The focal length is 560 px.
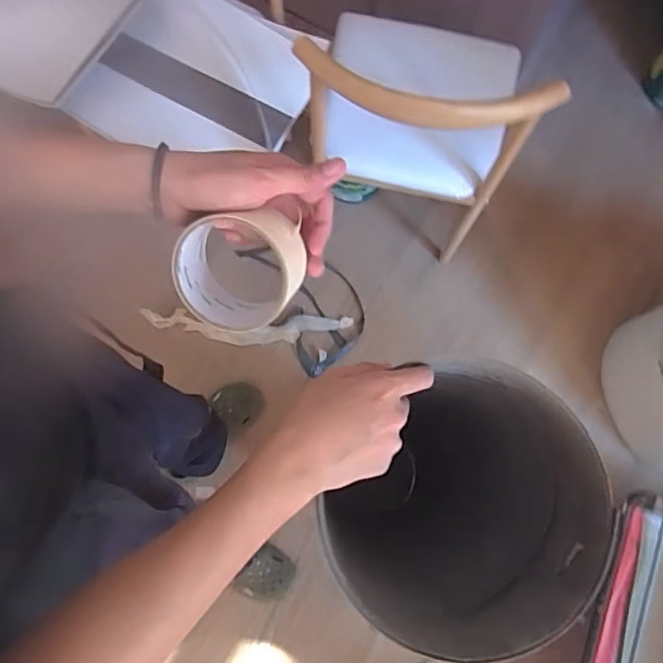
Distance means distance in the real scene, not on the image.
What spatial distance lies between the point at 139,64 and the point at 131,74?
25 mm

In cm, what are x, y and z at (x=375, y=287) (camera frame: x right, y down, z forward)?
(11.4, -12.0, 149.4)

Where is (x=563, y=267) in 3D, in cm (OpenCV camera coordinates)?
(60.1, -16.9, 146.4)

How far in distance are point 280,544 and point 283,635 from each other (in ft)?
0.63

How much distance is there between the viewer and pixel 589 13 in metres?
1.67

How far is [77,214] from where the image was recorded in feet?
4.36

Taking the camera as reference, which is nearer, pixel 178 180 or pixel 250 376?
pixel 178 180

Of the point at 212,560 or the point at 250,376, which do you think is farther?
the point at 250,376

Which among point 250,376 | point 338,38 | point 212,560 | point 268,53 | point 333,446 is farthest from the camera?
point 250,376

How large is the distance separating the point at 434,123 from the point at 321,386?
0.52m

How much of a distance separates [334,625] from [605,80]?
65.97 inches

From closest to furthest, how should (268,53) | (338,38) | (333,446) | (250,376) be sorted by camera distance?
(333,446), (268,53), (338,38), (250,376)

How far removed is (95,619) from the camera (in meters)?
0.32

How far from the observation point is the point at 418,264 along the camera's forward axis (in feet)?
4.84

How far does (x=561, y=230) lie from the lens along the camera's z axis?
1.48 m

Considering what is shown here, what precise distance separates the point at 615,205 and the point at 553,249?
21.0 centimetres

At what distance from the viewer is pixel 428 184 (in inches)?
42.58

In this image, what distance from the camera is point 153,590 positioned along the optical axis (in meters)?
0.34

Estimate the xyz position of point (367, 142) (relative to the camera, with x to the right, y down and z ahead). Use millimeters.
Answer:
(67, -357, 1052)

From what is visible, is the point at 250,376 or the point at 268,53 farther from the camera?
the point at 250,376

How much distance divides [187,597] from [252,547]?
1.94 inches

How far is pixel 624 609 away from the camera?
1.17m

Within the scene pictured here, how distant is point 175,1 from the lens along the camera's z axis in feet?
3.48
